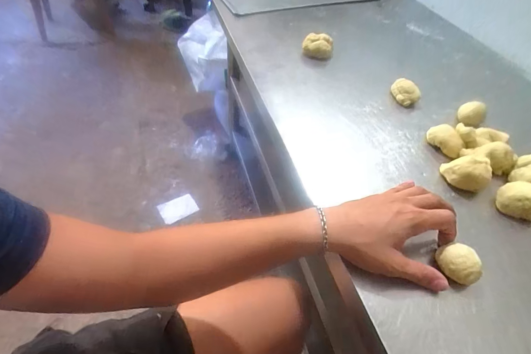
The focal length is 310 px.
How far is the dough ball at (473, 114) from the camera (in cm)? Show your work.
Endpoints: (456, 114), (486, 114)
Physical size ≈ 5.1 cm
Apparent size = 486 - 456 = 30 px
Distance = focal length × physical size / apparent size = 310 × 5.1 / 30 = 52.7 cm
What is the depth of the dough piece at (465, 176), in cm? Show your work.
Endpoints: (439, 173), (492, 173)
Physical size ≈ 7.4 cm
Apparent size = 492 - 439 = 53 px
Distance = focal length × physical size / apparent size = 310 × 7.4 / 53 = 43.3 cm
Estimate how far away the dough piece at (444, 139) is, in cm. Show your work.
Endpoints: (429, 128), (461, 150)
Physical size ≈ 6.1 cm
Apparent size = √((461 - 429)² + (150 - 128)²) = 39 px
Distance = focal length × physical size / apparent size = 310 × 6.1 / 39 = 48.5 cm
